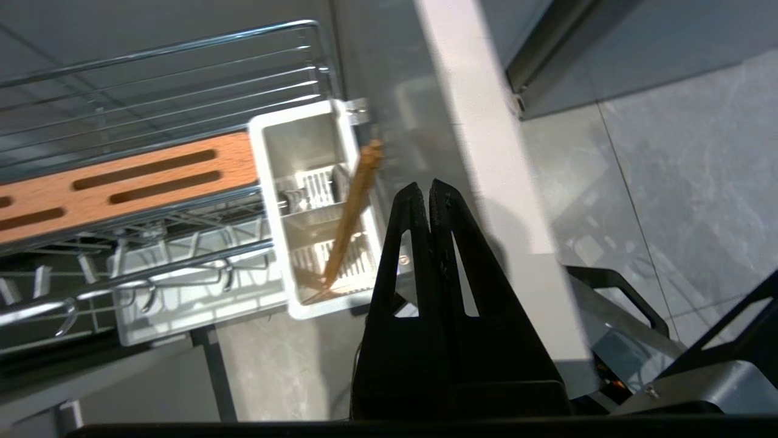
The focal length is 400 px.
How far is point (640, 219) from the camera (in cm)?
96.9
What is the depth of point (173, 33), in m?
0.44
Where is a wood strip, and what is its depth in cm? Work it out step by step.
Position in the image: (125, 186)
Edge pixels: (117, 160), (129, 213)
Apparent span = √((129 − 117)² + (213 − 160)²) = 54 px
Actual span ≈ 4.5 cm
Distance from the camera = focal length × actual span ÷ apparent span = 400 × 4.5 ÷ 54 = 33.3 cm
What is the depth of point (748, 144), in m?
1.02
